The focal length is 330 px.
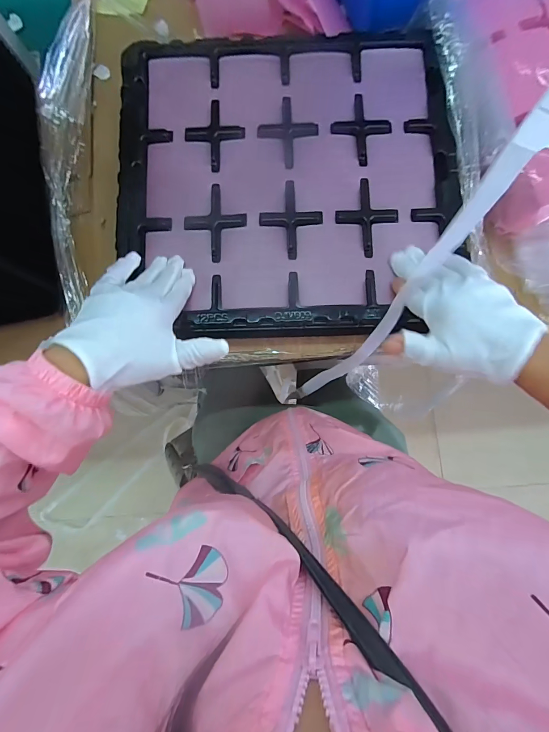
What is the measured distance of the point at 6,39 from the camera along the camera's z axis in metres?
0.40

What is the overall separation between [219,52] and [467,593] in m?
0.55

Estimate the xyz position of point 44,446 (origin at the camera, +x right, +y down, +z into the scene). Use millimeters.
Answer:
(-166, 58, 239)

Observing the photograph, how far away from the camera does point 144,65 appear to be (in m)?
0.38

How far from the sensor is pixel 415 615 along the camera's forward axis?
172mm

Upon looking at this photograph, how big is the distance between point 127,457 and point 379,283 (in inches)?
42.82

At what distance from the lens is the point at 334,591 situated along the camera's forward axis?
0.20 metres

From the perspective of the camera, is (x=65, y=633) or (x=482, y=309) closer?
(x=65, y=633)

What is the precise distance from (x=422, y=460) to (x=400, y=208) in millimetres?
919

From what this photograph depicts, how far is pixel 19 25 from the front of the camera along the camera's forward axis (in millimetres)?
478

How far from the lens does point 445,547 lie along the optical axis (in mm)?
183

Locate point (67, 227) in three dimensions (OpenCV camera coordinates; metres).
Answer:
(-0.242, -0.163, 0.388)

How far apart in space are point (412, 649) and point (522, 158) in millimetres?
299

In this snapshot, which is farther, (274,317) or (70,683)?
(274,317)

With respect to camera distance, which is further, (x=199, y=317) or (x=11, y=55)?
(x=11, y=55)

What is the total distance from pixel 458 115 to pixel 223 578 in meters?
0.47

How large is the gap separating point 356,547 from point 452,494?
0.07 m

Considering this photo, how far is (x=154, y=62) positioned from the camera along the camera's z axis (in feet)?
1.26

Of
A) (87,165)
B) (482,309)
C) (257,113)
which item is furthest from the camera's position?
(87,165)

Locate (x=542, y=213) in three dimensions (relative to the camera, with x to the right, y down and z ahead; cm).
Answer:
(27.7, -15.8, 34.3)

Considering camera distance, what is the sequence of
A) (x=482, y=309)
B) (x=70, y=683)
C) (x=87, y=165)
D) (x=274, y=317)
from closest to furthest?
1. (x=70, y=683)
2. (x=482, y=309)
3. (x=274, y=317)
4. (x=87, y=165)

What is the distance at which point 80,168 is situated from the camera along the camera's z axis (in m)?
0.42

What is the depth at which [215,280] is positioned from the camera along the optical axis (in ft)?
1.16
